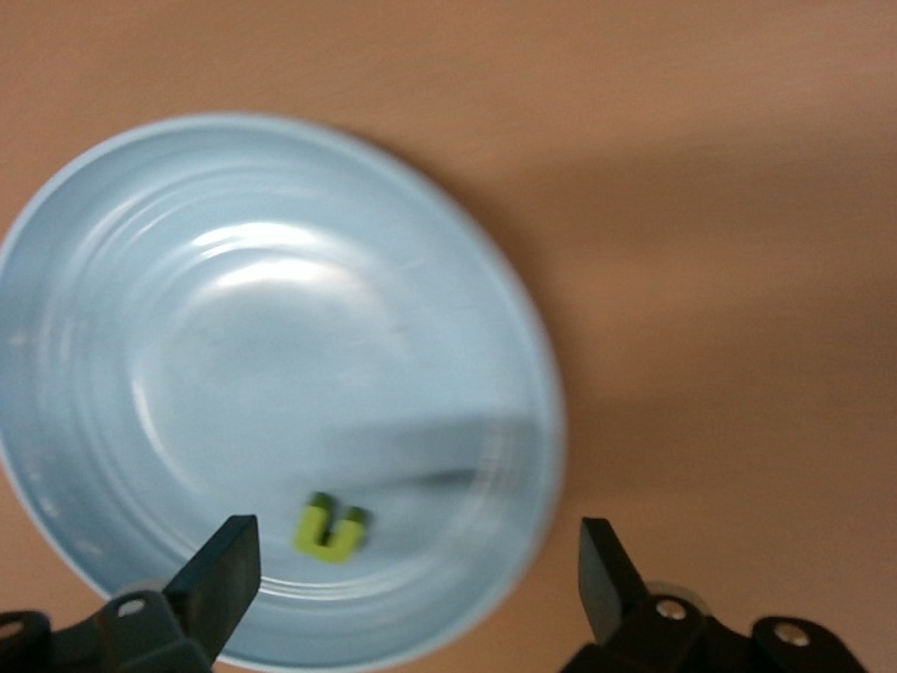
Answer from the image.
Prompt: In the end effector frame, what up/down move lines me up with the sky blue plate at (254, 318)? Round it.
Response: 7 cm up.

Prompt: how far forward must the claw go to be level with the sky blue plate
Round it.
Response: 3 cm or so.

Prompt: Should the TCP slide left or right to align with the sky blue plate?
Response: The sky blue plate? left.

